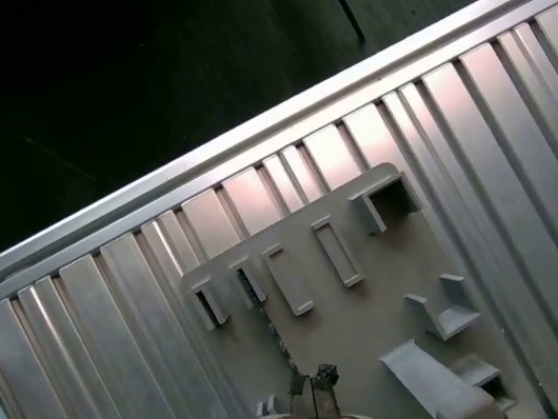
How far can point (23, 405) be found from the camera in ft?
1.132

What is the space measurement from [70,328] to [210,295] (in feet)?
0.428

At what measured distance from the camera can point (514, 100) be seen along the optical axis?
367 millimetres

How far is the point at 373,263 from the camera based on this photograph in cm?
34.9

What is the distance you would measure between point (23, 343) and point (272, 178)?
25.3cm

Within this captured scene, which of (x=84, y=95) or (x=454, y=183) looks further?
(x=84, y=95)

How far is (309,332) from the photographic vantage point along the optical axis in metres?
0.344

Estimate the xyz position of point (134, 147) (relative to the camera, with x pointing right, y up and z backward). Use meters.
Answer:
(-0.407, 0.173, -1.179)

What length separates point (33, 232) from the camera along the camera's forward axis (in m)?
1.182

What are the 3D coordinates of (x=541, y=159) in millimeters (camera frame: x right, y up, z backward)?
(231, 44, -363)

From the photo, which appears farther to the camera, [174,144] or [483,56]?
[174,144]

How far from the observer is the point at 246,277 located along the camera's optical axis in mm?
328

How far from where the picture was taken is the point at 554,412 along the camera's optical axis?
1.142 feet

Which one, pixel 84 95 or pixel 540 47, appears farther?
pixel 84 95

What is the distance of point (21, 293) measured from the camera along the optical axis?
35.3 centimetres

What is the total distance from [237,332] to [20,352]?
18.5 cm

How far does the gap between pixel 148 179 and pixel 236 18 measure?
1.010 metres
